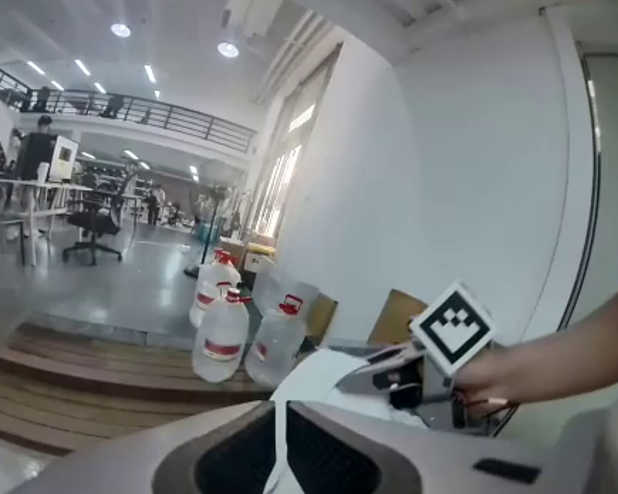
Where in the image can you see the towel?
[310,376]

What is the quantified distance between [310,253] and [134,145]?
6723 millimetres

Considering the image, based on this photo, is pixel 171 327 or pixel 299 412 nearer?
pixel 299 412

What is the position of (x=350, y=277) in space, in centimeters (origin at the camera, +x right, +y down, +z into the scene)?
(26.8, 19.2, 138.0)

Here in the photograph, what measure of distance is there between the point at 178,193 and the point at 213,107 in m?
2.81

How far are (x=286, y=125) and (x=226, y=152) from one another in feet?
6.99

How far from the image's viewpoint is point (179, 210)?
5707 millimetres

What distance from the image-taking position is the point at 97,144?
4.41 meters

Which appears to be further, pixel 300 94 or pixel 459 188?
pixel 300 94

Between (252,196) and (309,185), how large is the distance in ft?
11.83

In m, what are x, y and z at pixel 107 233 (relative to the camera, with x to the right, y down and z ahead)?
(-2.182, -0.258, 1.787)

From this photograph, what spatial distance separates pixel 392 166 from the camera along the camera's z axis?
4.357ft

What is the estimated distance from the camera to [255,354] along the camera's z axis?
1155 mm

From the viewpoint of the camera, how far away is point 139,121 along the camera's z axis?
16.215ft

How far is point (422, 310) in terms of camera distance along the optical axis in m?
0.89

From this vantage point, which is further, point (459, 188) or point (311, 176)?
point (311, 176)

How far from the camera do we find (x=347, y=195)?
5.469 feet

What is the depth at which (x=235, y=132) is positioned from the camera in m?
6.12
